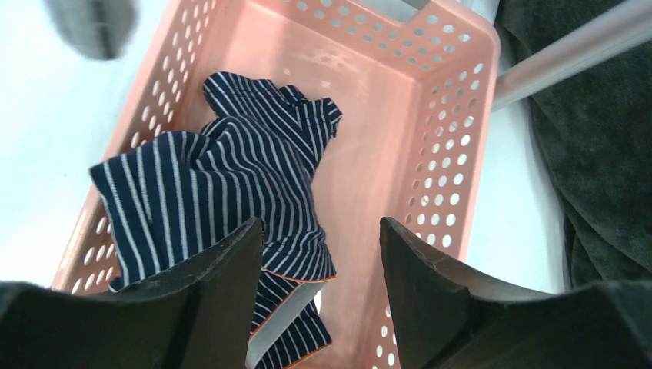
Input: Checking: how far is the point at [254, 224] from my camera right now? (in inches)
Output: 5.2 inches
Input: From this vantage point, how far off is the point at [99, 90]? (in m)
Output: 0.226 meters
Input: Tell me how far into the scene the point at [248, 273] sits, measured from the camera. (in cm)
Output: 11.6 centimeters
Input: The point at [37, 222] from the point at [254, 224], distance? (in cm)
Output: 17.0 centimeters
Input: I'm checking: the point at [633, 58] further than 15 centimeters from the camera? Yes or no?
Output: Yes
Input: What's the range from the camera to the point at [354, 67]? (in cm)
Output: 29.2 centimeters
